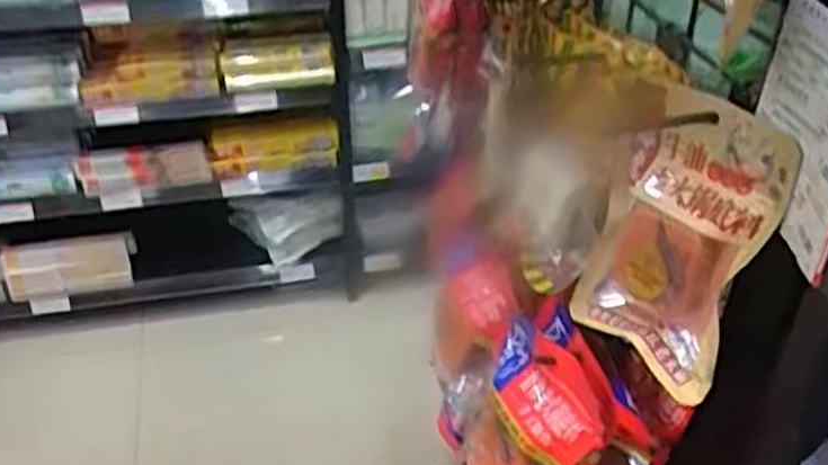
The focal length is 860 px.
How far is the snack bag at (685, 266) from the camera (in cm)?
50.2
